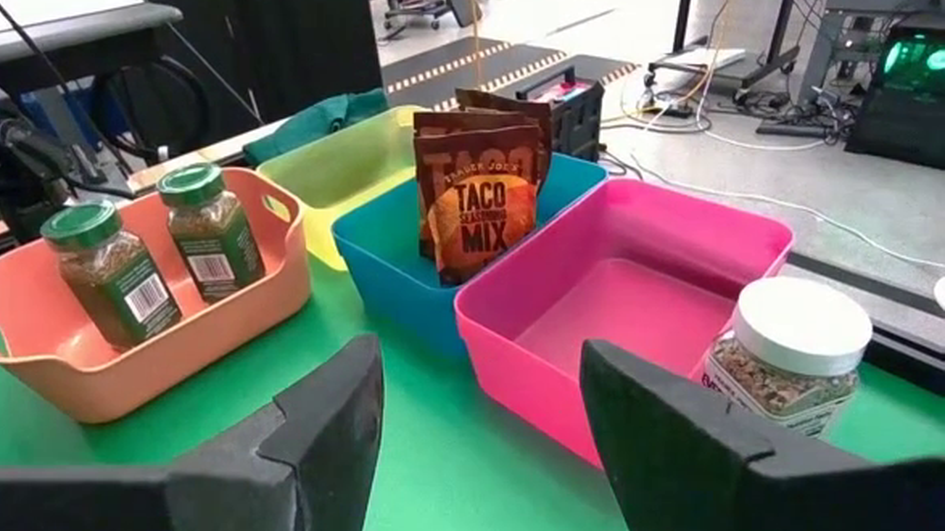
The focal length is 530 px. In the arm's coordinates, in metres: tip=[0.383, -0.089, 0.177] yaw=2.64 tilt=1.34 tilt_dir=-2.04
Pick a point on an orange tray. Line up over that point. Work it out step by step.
Orange tray: pixel (34, 330)
Where the gripper would land: below the image
Gap right in the image ≈ -0.321 m
Gap up in the image ≈ 0.201 m
Image right, in the arm's axes = (cos(yaw), sin(yaw)) = (cos(2.64), sin(2.64)) = (-0.877, 0.481)
Image up, in the arm's axes = (-sin(yaw), cos(yaw)) = (-0.481, -0.877)
Move = gap right × image right + gap up × image up = -0.321 × (-0.877, 0.481) + 0.201 × (-0.481, -0.877) = (0.185, -0.331) m
Target = tip + move = (0.383, -0.089) + (0.185, -0.331) = (0.568, -0.420) m
Length of the move = √(0.185² + (-0.331)²) = 0.379 m
Lined up to begin with (within 0.02 m)? 0.379 ≥ 0.02, so no
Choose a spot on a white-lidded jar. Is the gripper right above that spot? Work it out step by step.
White-lidded jar: pixel (786, 356)
Where the gripper would land: below the image
Gap right in the image ≈ 0.110 m
Gap up in the image ≈ 0.064 m
Image right, in the arm's axes = (cos(yaw), sin(yaw)) = (cos(2.64), sin(2.64)) = (-0.877, 0.481)
Image up, in the arm's axes = (-sin(yaw), cos(yaw)) = (-0.481, -0.877)
Move = gap right × image right + gap up × image up = 0.110 × (-0.877, 0.481) + 0.064 × (-0.481, -0.877) = (-0.127, -0.003) m
Target = tip + move = (0.383, -0.089) + (-0.127, -0.003) = (0.256, -0.092) m
Length of the move = √((-0.127)² + (-0.003)²) = 0.127 m
Lined up (within 0.02 m)? 0.127 ≥ 0.02, so no
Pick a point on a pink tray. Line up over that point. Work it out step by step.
Pink tray: pixel (628, 275)
Where the gripper would land: below the image
Gap right in the image ≈ 0.109 m
Gap up in the image ≈ 0.244 m
Image right, in the arm's axes = (cos(yaw), sin(yaw)) = (cos(2.64), sin(2.64)) = (-0.877, 0.481)
Image up, in the arm's axes = (-sin(yaw), cos(yaw)) = (-0.481, -0.877)
Move = gap right × image right + gap up × image up = 0.109 × (-0.877, 0.481) + 0.244 × (-0.481, -0.877) = (-0.213, -0.162) m
Target = tip + move = (0.383, -0.089) + (-0.213, -0.162) = (0.170, -0.251) m
Length of the move = √((-0.213)² + (-0.162)²) = 0.268 m
Lined up to begin with (within 0.02 m)? 0.268 ≥ 0.02, so no
